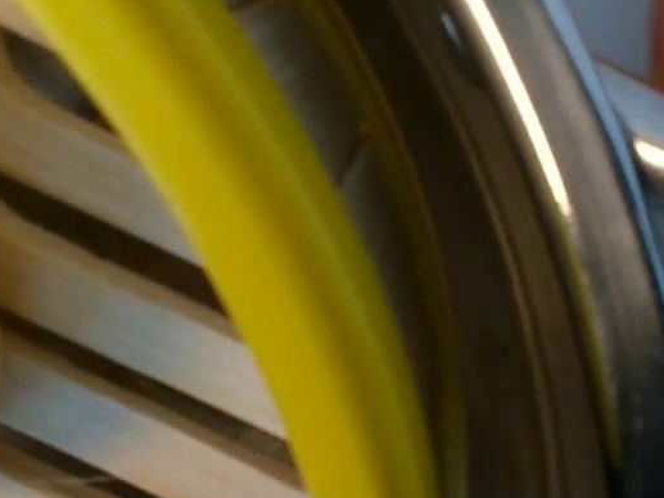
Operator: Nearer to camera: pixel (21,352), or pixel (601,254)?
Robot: Pixel (601,254)
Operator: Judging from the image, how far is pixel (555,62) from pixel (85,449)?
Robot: 6.7 cm
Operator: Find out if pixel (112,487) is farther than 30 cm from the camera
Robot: No
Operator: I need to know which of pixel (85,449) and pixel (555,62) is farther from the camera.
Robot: Pixel (85,449)
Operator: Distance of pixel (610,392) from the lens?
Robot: 9.3 cm
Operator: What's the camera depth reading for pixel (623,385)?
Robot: 9.3 cm
